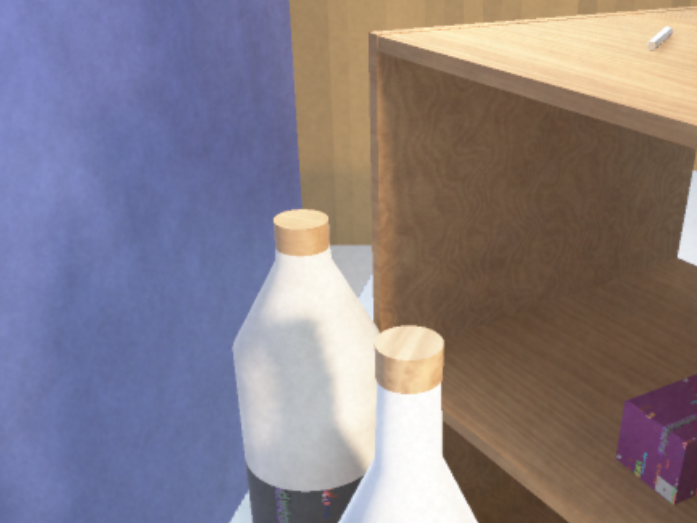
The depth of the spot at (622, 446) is 15.8 inches.
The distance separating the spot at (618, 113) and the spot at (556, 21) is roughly 8.2 inches.
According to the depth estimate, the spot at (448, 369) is 19.7 inches from the camera.
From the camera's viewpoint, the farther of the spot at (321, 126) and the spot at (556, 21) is the spot at (321, 126).
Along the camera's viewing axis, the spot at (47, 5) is 36.2 inches out.
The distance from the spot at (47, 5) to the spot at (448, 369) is 25.8 inches.
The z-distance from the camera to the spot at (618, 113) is 11.7 inches.
